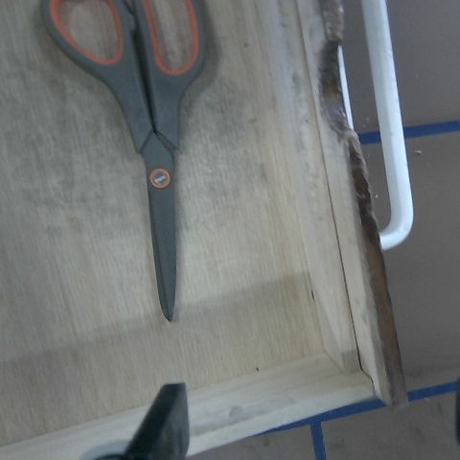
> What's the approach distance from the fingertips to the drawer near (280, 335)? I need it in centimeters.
Approximately 11 centimeters.
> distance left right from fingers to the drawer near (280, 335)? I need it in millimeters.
That's 16 millimeters to the left.
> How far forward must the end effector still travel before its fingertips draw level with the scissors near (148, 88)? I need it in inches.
Looks like 3 inches.
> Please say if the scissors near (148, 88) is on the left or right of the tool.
Going by the photo, left.
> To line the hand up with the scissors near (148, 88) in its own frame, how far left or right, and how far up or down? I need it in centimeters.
Move the gripper 8 centimeters to the left and 12 centimeters up.
